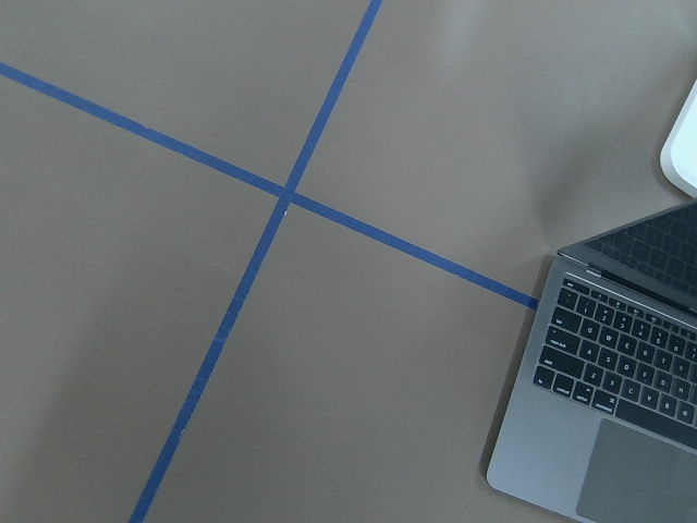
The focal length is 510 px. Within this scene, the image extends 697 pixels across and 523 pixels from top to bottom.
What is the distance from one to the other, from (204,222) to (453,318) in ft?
0.764

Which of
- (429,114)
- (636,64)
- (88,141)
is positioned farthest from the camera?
(636,64)

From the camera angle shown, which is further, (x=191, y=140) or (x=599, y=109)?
(x=599, y=109)

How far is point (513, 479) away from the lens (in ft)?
1.409

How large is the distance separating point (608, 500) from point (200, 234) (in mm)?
420

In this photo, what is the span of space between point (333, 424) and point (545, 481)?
0.618 feet

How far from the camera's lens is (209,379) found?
414mm

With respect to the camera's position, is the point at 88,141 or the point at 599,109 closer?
the point at 88,141

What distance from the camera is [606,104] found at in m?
0.502

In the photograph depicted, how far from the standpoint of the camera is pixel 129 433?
0.400 metres

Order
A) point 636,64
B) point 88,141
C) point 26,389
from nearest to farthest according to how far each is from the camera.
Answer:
1. point 26,389
2. point 88,141
3. point 636,64

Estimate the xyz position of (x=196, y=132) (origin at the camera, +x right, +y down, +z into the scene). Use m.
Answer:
(-0.133, -0.115, 0.443)

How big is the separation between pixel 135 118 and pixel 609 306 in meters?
0.457

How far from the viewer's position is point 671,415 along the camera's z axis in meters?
0.455

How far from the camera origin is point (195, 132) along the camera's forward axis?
1.453 feet

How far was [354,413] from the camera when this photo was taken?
1.396 feet

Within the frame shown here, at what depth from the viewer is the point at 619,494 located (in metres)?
0.439

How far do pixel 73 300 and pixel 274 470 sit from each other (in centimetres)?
21.4

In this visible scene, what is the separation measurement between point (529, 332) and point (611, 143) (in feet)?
0.686

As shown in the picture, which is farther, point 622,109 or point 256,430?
point 622,109

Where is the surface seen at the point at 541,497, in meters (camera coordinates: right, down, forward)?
(0.165, 0.199, 0.430)

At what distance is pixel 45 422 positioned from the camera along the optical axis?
0.393 m

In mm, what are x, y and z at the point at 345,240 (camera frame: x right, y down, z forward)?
(-2, -21, 447)
